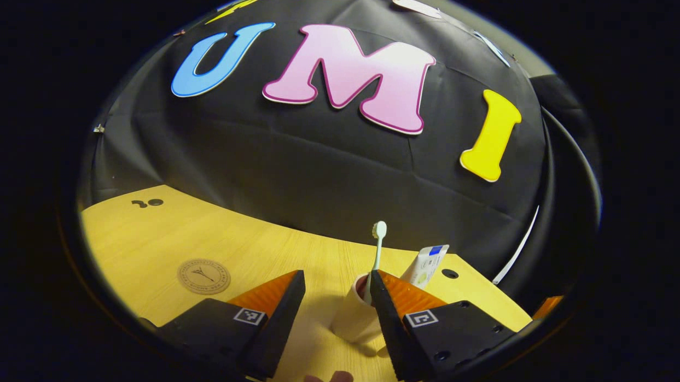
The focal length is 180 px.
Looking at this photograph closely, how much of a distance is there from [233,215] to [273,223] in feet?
0.400

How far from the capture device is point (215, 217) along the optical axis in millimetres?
370

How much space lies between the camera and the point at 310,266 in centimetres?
30.8

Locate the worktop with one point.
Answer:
[155,241]

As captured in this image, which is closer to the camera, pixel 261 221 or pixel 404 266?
pixel 404 266

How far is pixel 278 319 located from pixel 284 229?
14.93 inches

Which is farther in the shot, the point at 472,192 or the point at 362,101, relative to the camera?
the point at 472,192

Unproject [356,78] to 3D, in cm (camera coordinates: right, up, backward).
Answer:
(3.6, 27.4, -30.3)

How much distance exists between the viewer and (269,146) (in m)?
0.351

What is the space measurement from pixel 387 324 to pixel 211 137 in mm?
493

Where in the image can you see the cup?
(356, 319)

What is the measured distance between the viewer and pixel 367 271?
34.3 centimetres

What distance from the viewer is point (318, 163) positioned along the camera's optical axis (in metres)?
0.369

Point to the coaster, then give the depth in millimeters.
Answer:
[203,276], 176 millimeters

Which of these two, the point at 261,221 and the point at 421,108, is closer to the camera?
the point at 421,108

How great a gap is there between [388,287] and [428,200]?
1.164 feet

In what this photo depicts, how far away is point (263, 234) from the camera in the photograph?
373 mm

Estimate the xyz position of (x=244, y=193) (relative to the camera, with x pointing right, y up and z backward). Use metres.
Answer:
(-0.239, -0.005, -0.394)

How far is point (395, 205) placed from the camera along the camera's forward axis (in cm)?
40.9

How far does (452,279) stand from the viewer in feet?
1.104
